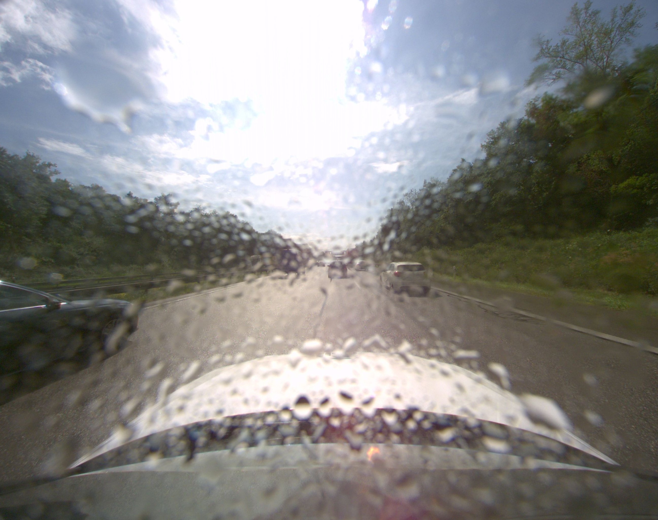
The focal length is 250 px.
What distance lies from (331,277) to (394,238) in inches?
1776

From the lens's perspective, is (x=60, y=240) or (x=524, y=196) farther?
(x=60, y=240)

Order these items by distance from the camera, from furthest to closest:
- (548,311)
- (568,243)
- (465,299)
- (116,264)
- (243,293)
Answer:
(116,264) > (568,243) > (243,293) > (465,299) > (548,311)

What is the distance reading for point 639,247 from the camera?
10599 mm

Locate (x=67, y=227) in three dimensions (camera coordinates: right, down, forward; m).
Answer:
(-43.90, -5.11, 40.61)

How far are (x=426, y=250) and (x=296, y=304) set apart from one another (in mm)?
35835

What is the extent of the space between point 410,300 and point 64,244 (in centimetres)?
4711

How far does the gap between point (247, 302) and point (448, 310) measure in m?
7.13

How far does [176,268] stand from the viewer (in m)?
48.0

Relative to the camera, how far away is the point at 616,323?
5.63m

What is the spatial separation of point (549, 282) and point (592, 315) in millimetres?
8005

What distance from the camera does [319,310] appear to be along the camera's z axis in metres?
7.54

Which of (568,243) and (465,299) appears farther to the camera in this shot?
(568,243)

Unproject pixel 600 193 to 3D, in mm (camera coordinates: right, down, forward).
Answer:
(18940, -4539, 17467)

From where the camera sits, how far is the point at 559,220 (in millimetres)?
19738

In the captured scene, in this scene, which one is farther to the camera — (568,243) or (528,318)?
(568,243)

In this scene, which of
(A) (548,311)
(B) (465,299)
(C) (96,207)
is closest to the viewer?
(A) (548,311)

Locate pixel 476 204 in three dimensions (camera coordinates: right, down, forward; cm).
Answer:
(1575, -592, 2711)

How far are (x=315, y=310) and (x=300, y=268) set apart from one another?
16876mm

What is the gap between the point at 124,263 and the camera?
126 ft

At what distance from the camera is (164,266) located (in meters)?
45.7

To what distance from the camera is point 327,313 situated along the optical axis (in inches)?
281

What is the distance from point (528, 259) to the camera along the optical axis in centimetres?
1595
